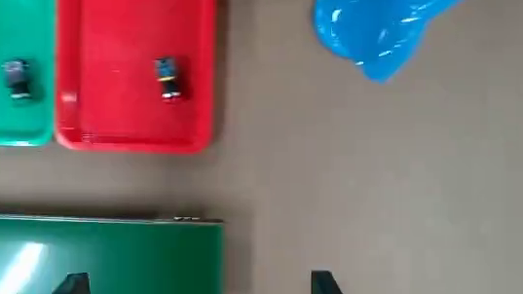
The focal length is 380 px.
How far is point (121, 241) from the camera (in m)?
0.595
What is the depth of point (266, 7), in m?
0.635
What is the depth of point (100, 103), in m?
0.655
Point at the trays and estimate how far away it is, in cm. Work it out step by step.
Pixel: (136, 115)
Endpoints: (56, 48), (215, 51)
Size in pixels = √((215 - 56)² + (51 - 48)²) = 159 px
True size ≈ 26.5 cm
Distance = focal length × true size / size in pixels = 380 × 26.5 / 159 = 63.3 cm
